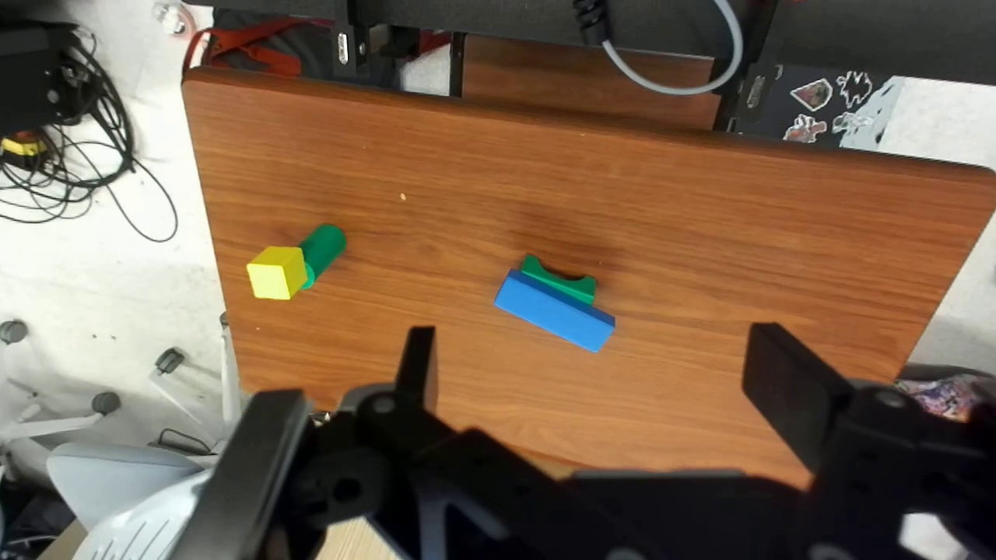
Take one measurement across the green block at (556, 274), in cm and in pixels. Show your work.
Physical size ~ 6.2 cm
Endpoints: (524, 259), (594, 293)
Size in pixels = sqrt((594 - 524)**2 + (293 - 259)**2) = 78 px
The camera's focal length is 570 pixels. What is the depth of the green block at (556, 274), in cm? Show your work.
Depth = focal length * physical size / size in pixels = 570 * 6.2 / 78 = 45.3 cm
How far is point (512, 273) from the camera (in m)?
0.434
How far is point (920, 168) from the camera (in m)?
0.372
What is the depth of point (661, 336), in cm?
47.7
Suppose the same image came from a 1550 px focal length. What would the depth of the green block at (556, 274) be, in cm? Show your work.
Depth = focal length * physical size / size in pixels = 1550 * 6.2 / 78 = 123.2 cm
